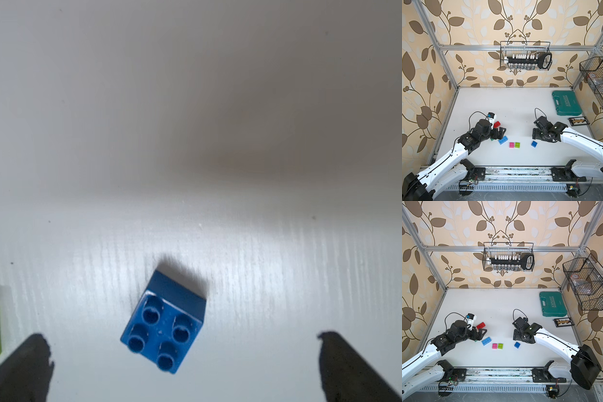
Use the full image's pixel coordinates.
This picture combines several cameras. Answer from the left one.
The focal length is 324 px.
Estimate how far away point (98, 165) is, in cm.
17.5
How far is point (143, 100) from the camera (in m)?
0.168
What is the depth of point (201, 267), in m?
0.174
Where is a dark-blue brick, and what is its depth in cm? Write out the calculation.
Location: (162, 320)
Endpoints: (136, 307), (194, 340)
Size in pixels = √((194 − 136)² + (340 − 307)²) = 67 px
Actual size ≈ 3.1 cm
Distance from the camera = focal length × actual size ÷ size in pixels = 324 × 3.1 ÷ 67 = 15.0 cm
